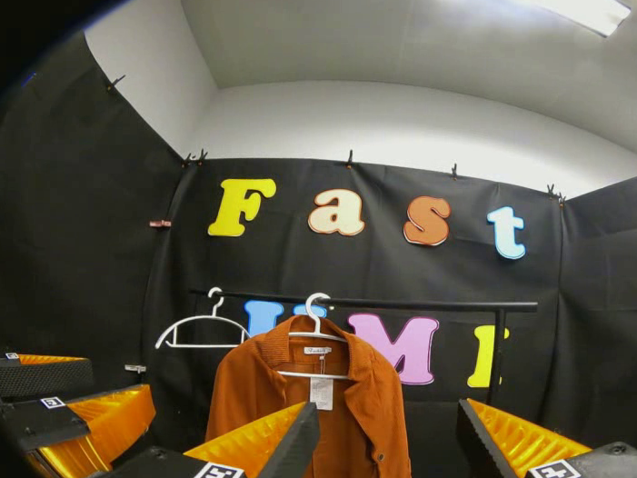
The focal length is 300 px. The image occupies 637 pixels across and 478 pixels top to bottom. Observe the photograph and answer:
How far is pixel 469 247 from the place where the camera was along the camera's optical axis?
1.117 meters

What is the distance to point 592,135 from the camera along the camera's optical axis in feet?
5.752

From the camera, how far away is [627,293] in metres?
0.611

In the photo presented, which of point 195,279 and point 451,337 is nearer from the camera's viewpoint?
point 451,337

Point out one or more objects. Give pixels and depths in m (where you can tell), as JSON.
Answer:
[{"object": "orange-brown shirt", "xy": [357, 450], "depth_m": 0.481}, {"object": "empty white hanger", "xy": [203, 327]}]

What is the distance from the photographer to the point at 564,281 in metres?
0.932

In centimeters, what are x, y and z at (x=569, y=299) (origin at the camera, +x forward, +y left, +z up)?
(87.5, -105.6, -26.5)

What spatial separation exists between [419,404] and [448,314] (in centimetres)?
42.0

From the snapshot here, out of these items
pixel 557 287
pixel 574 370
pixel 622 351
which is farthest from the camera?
pixel 557 287

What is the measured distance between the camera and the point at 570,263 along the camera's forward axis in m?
0.942

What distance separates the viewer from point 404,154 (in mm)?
1700

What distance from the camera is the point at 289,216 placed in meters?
1.253

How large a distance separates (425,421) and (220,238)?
119.3 cm

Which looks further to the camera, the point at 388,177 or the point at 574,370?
the point at 388,177

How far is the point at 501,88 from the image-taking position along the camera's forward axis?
1.806m

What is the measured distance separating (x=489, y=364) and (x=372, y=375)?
696 millimetres

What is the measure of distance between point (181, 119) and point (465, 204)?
202.0 cm

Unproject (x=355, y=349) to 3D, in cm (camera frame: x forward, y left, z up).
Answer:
(53.5, -6.7, -24.7)
